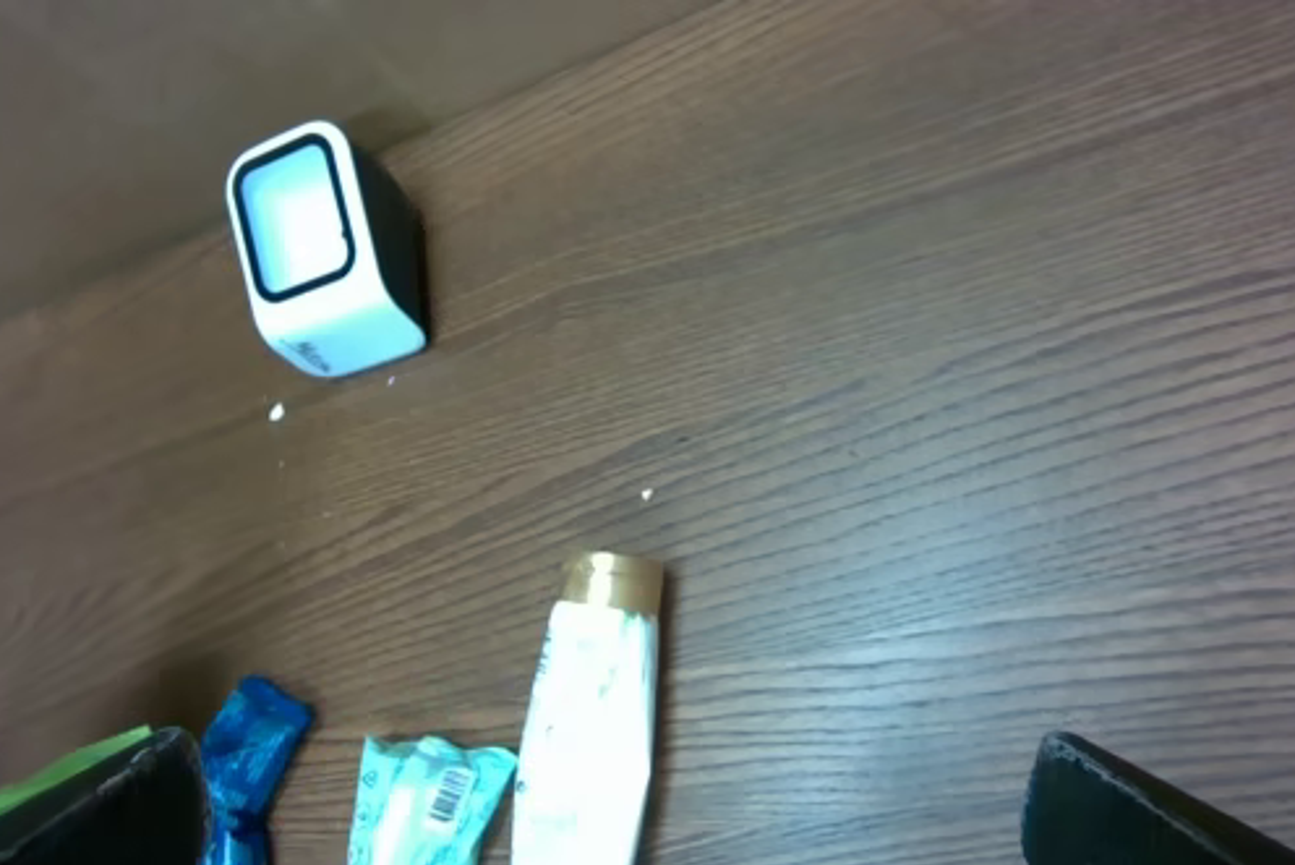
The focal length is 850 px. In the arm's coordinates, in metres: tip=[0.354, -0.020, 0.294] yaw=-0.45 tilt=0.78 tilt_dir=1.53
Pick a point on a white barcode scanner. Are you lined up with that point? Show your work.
White barcode scanner: pixel (325, 223)
Going straight down, the gripper lands at: (870, 727)
Offset right in the picture ≈ -0.271 m
Offset up in the picture ≈ 0.266 m
Picture right, in the arm's axes = (cos(yaw), sin(yaw)) = (cos(-0.45), sin(-0.45)) = (0.900, -0.435)
Picture up, in the arm's axes = (-sin(yaw), cos(yaw)) = (0.435, 0.900)
Move = offset right * picture right + offset up * picture up = -0.271 * (0.900, -0.435) + 0.266 * (0.435, 0.900) = (-0.128, 0.357) m
Target = tip + move = (0.354, -0.020) + (-0.128, 0.357) = (0.226, 0.337) m
Distance to move = sqrt((-0.128)^2 + 0.357^2) = 0.379 m
Lined up (within 0.02 m)? 0.379 >= 0.02, so no
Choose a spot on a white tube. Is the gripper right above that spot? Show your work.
White tube: pixel (586, 743)
Going straight down, the gripper lands at: (870, 727)
Offset right in the picture ≈ -0.118 m
Offset up in the picture ≈ -0.008 m
Picture right, in the arm's axes = (cos(yaw), sin(yaw)) = (cos(-0.45), sin(-0.45)) = (0.900, -0.435)
Picture up, in the arm's axes = (-sin(yaw), cos(yaw)) = (0.435, 0.900)
Move = offset right * picture right + offset up * picture up = -0.118 * (0.900, -0.435) + (-0.008) * (0.435, 0.900) = (-0.110, 0.044) m
Target = tip + move = (0.354, -0.020) + (-0.110, 0.044) = (0.244, 0.024) m
Distance to move = sqrt((-0.110)^2 + 0.044^2) = 0.118 m
Lined up (within 0.02 m)? 0.118 >= 0.02, so no
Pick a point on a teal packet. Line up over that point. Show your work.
Teal packet: pixel (429, 782)
Going straight down, the gripper lands at: (870, 727)
Offset right in the picture ≈ -0.204 m
Offset up in the picture ≈ -0.030 m
Picture right, in the arm's axes = (cos(yaw), sin(yaw)) = (cos(-0.45), sin(-0.45)) = (0.900, -0.435)
Picture up, in the arm's axes = (-sin(yaw), cos(yaw)) = (0.435, 0.900)
Move = offset right * picture right + offset up * picture up = -0.204 * (0.900, -0.435) + (-0.030) * (0.435, 0.900) = (-0.197, 0.062) m
Target = tip + move = (0.354, -0.020) + (-0.197, 0.062) = (0.157, 0.042) m
Distance to move = sqrt((-0.197)^2 + 0.062^2) = 0.207 m
Already lined up (within 0.02 m)? 0.207 >= 0.02, so no
